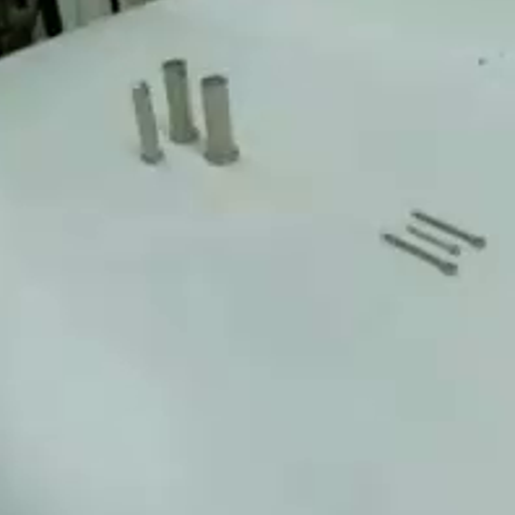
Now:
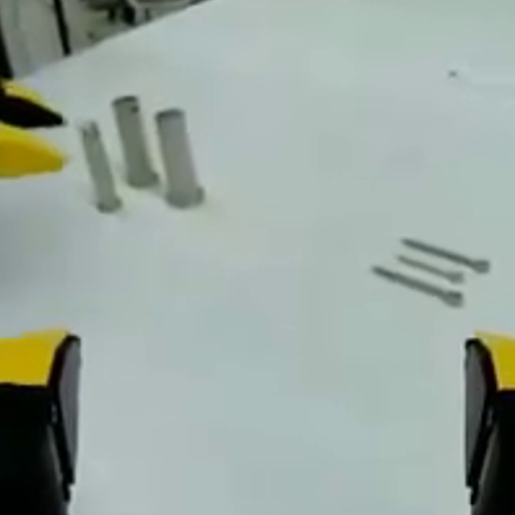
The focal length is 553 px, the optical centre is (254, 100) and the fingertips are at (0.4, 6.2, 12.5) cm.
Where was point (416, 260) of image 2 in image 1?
[422, 231]
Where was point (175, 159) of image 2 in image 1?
[216, 121]
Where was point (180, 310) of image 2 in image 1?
[208, 257]
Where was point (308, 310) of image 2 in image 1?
[321, 267]
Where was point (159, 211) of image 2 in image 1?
[197, 167]
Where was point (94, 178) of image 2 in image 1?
[140, 131]
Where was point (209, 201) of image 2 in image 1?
[243, 160]
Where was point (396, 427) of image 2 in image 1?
[387, 380]
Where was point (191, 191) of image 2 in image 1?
[227, 150]
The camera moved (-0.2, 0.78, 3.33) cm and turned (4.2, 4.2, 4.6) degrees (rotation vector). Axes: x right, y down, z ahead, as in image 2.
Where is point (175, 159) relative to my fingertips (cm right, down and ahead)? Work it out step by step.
Same point in image 1: (216, 121)
Lens distortion: small
With the camera's turn undone = (216, 121) rotated by (-4.2, -4.2, -4.6) degrees = (178, 167)
Parallax in y = 167 - 159 = 8 px, too small to triangulate
Estimated depth: about 35.3 cm
Right of the camera = (x - centre x) * depth / focal length = (175 - 254) * 35.3 / 553 = -5.0 cm
Down from the camera = (y - centre y) * depth / focal length = (159 - 100) * 35.3 / 553 = 3.8 cm
From the fingertips = (right, down, depth) - fingertips = (-5.0, 3.8, 35.3) - (0.4, 6.2, 12.5) = (-5.4, -2.4, 22.8) cm
Between the fingers? no
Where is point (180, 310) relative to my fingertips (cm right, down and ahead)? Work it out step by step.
Same point in image 1: (208, 257)
Lens distortion: too large to triangulate
Estimated depth: about 27.2 cm
Right of the camera: about -3.8 cm
Down from the camera: about 11.0 cm
From the fingertips = (right, down, depth) - fingertips = (-3.8, 11.0, 27.2) - (0.4, 6.2, 12.5) = (-4.2, 4.8, 14.7) cm
Between the fingers? no
